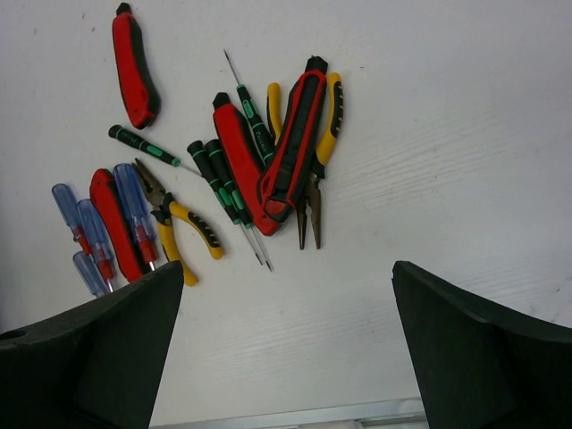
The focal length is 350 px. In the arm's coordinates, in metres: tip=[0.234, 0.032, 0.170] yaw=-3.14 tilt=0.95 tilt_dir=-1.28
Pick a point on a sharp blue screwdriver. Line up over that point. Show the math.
Sharp blue screwdriver: at (96, 232)
Going straight down, the gripper lands at: (362, 251)
Gap right in the picture: about -0.311 m
Gap up in the picture: about 0.020 m
Picture right, in the arm's axes = (cos(yaw), sin(yaw)) = (cos(-3.14), sin(-3.14)) = (-1.000, -0.002)
Picture up, in the arm's axes = (-sin(yaw), cos(yaw)) = (0.002, -1.000)
Move = gap right * picture right + gap up * picture up = -0.311 * (-1.000, -0.002) + 0.020 * (0.002, -1.000) = (0.311, -0.019) m
Target = tip + move = (0.234, 0.032) + (0.311, -0.019) = (0.545, 0.013) m
Length of the move = sqrt(0.311^2 + (-0.019)^2) = 0.312 m
Lined up before moving (within 0.02 m)? 0.312 >= 0.02, so no
